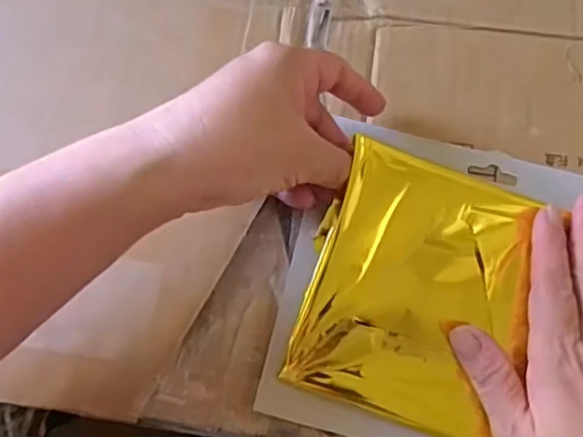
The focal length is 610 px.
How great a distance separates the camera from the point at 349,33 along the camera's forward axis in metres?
0.363

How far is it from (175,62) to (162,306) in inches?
5.59

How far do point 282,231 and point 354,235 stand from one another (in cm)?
4.4

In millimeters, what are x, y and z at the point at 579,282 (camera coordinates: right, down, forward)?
(144, 31, 306)

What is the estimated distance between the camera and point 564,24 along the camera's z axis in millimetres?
360

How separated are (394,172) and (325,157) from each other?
4.6 centimetres

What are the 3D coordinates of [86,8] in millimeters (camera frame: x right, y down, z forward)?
(-126, -130, 371)

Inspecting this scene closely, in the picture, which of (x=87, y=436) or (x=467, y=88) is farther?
(x=87, y=436)

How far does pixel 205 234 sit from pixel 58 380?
0.340ft

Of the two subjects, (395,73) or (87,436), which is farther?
(87,436)

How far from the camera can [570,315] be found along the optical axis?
29.5 centimetres

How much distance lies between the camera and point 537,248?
31.4 cm

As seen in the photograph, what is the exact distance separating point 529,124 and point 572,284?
0.096 metres

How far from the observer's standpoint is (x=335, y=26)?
0.365 meters

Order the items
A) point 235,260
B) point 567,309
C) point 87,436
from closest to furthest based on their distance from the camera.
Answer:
1. point 567,309
2. point 235,260
3. point 87,436

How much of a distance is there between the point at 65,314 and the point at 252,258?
102 millimetres

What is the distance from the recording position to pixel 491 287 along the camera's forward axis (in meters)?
0.318

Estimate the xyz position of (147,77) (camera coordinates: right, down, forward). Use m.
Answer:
(-0.085, -0.084, 0.357)

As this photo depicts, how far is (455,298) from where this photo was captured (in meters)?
0.318

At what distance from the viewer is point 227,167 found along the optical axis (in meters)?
0.249

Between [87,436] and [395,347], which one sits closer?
[395,347]

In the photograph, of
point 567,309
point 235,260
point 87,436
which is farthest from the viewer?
point 87,436

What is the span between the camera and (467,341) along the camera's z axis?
0.302m
